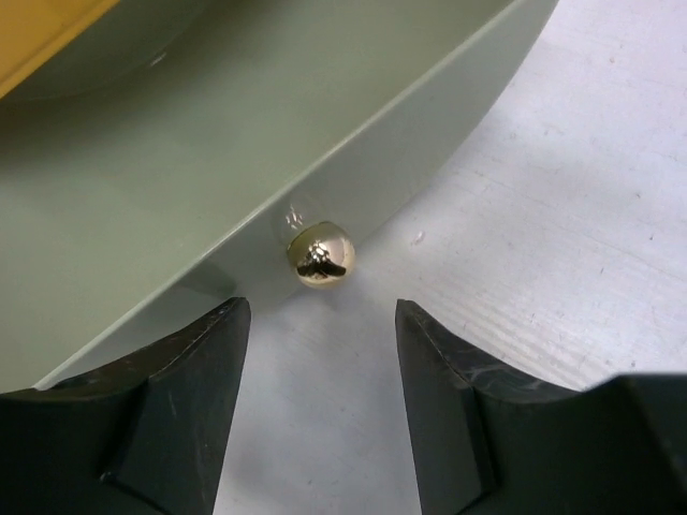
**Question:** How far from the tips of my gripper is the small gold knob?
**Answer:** 21 mm

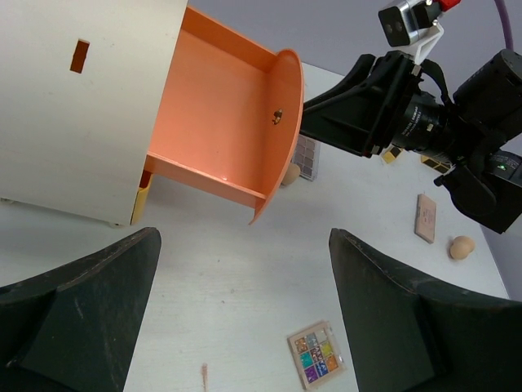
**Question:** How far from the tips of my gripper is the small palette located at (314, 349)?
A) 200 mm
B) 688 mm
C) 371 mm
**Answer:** C)

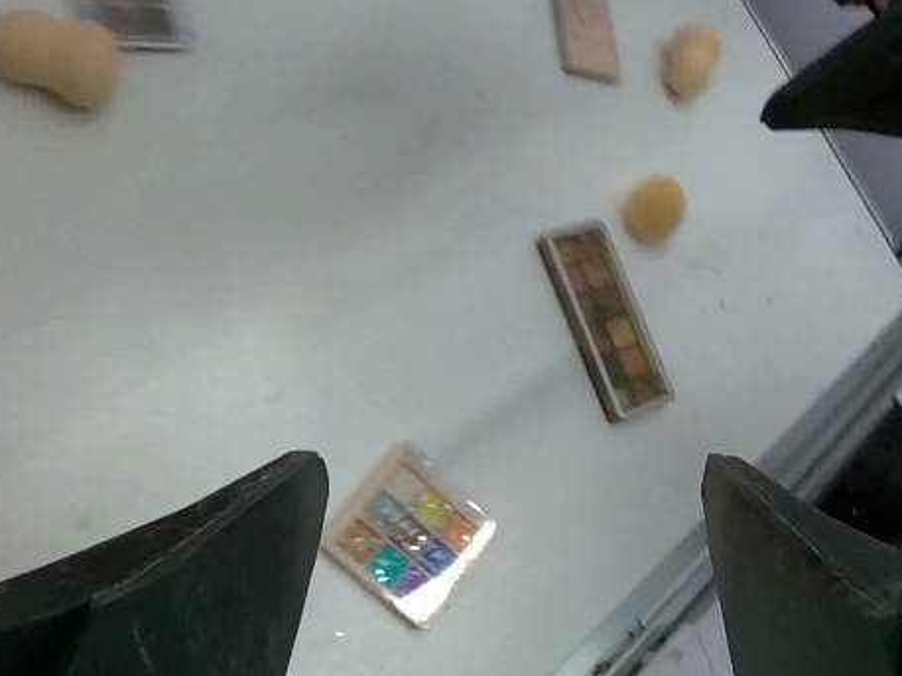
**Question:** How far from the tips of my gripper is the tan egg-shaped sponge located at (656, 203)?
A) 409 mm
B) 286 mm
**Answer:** A)

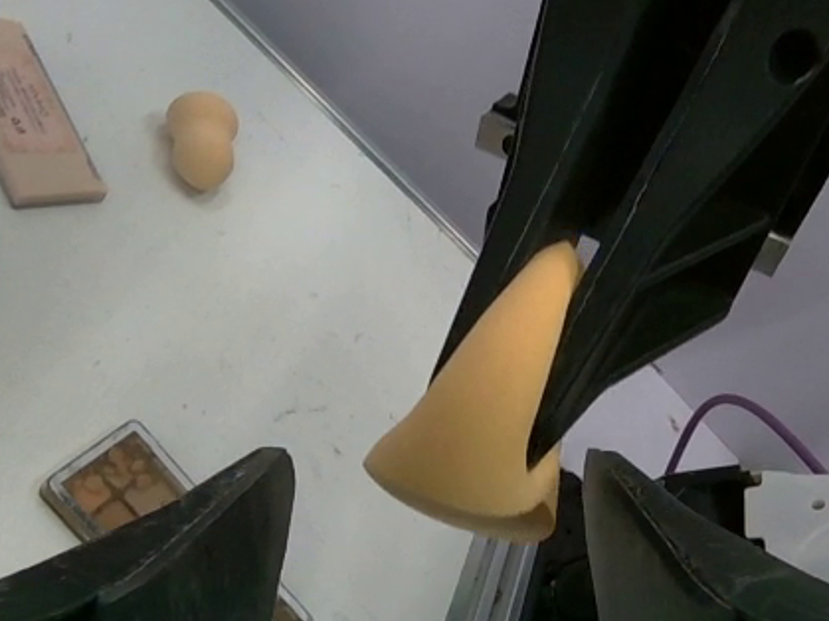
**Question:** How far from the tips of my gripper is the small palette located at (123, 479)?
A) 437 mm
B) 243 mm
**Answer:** B)

